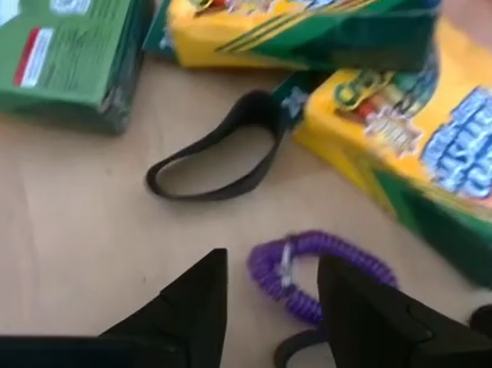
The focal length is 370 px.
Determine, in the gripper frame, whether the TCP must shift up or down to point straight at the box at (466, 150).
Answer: up
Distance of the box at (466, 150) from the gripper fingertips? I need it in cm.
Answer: 8.9
